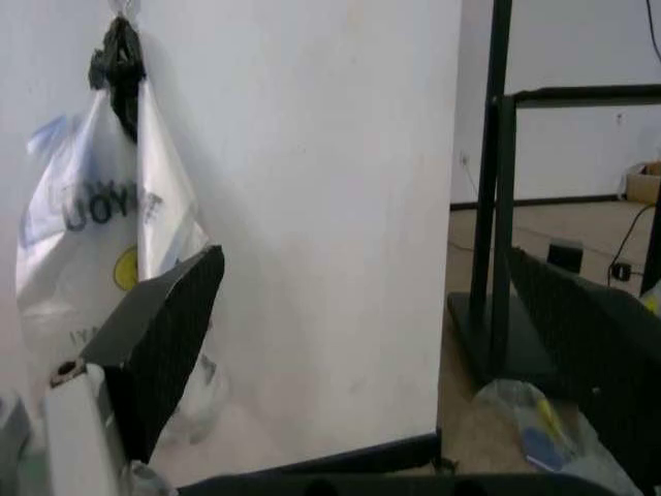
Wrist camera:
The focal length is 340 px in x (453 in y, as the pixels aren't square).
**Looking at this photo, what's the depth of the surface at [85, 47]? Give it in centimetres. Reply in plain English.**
The surface at [85, 47] appears at a camera distance of 44.7 cm.

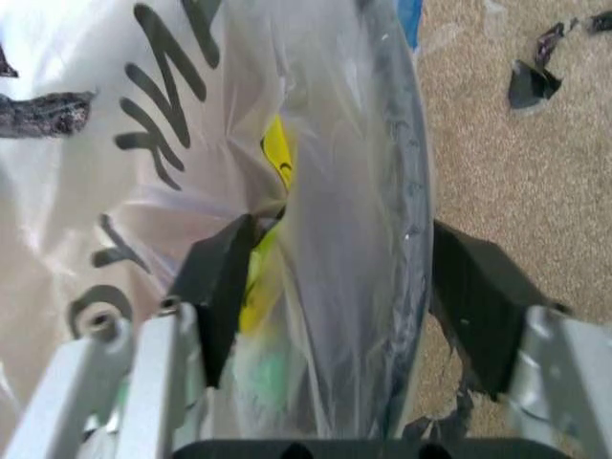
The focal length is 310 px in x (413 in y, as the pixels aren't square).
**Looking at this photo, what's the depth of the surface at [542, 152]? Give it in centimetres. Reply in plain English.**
The surface at [542, 152] appears at a camera distance of 29.8 cm.

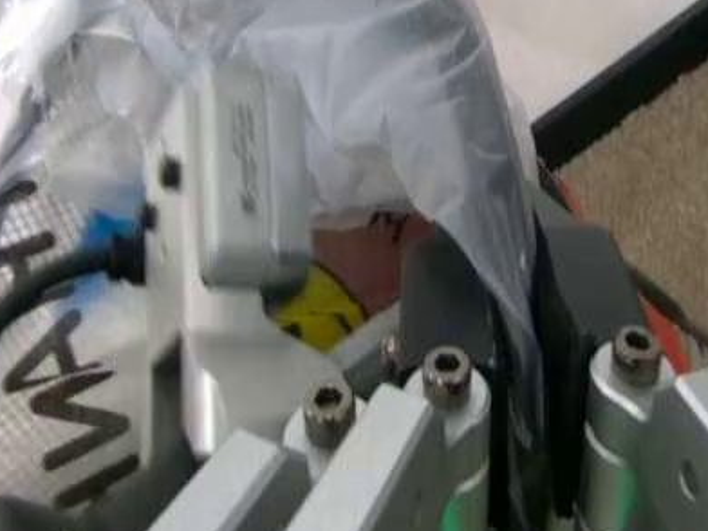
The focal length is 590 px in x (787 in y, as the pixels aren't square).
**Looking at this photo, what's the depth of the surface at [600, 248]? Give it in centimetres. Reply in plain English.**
The surface at [600, 248] appears at a camera distance of 10.6 cm.

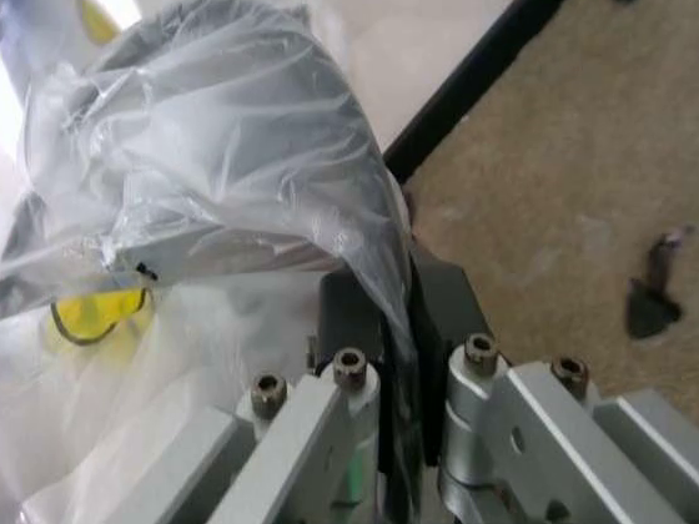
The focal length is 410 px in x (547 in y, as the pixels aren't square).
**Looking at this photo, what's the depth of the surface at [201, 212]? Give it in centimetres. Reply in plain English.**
The surface at [201, 212] appears at a camera distance of 13.3 cm.

